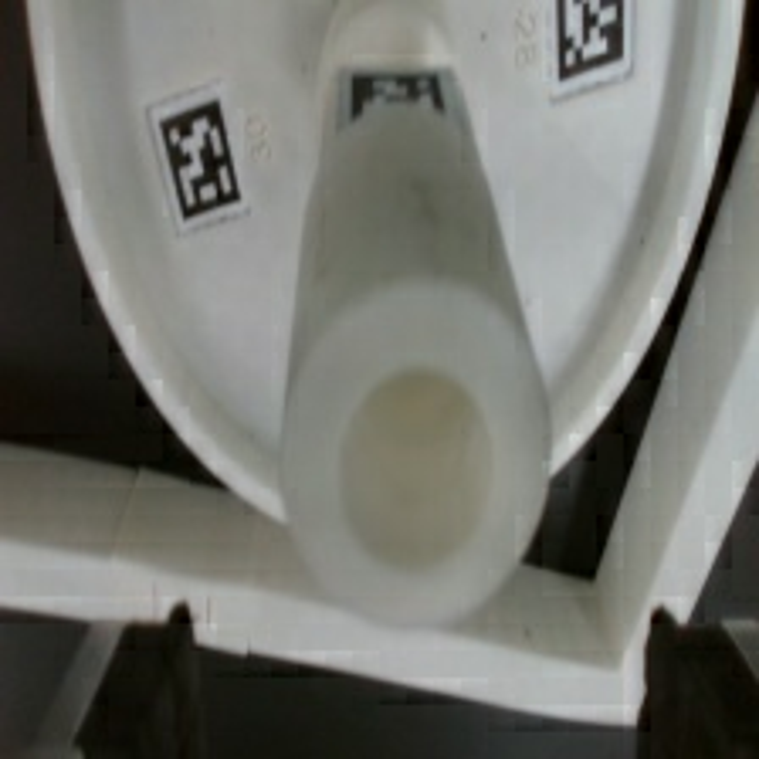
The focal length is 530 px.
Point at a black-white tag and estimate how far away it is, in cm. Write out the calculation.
Location: (191, 130)
Edges: (159, 167), (232, 151)
Size in pixels = √((232 − 159)² + (167 − 151)²) = 75 px
Real size ≈ 2.4 cm
Distance = focal length × real size / size in pixels = 530 × 2.4 / 75 = 17.0 cm
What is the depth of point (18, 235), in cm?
18.5
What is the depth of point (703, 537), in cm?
20.3
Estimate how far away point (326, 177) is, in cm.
10.1
